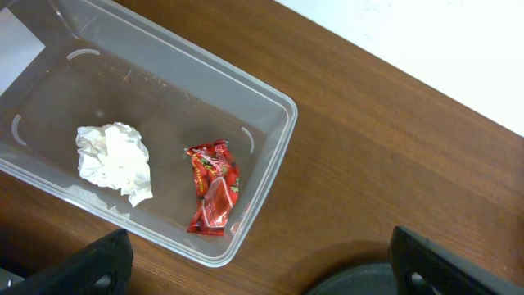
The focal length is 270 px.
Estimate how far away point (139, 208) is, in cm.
31.9
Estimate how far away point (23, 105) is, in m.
0.32
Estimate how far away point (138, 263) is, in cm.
30.5
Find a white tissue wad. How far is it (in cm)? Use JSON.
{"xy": [113, 166], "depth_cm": 29.7}
